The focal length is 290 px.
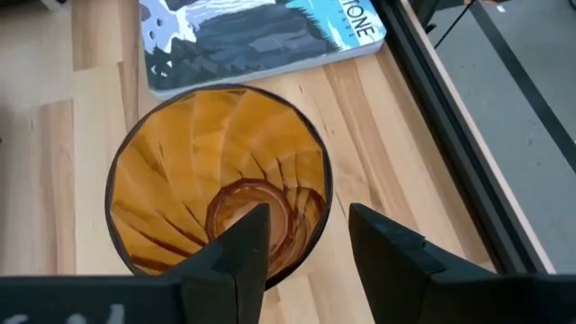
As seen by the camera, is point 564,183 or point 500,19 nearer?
point 564,183

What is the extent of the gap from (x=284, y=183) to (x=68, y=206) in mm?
191

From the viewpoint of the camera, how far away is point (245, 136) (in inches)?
5.39

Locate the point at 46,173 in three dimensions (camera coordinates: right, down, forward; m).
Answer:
(-0.195, 0.008, 0.234)

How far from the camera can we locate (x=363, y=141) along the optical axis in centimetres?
24.4

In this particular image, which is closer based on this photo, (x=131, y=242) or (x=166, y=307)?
(x=166, y=307)

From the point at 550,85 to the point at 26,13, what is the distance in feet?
5.177

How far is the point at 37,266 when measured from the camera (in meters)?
0.209

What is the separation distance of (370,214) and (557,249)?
1.226 meters

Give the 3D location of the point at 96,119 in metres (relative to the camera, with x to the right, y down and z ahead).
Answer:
(-0.164, -0.039, 0.250)

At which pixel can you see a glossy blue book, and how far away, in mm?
(262, 31), 271 mm

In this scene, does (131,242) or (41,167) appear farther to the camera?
(41,167)

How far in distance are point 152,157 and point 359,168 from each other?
16.2 centimetres

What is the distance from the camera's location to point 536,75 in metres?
1.161

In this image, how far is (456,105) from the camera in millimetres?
242

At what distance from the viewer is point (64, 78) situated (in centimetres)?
26.6

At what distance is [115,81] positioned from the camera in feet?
0.864

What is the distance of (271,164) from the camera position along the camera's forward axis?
0.139 m
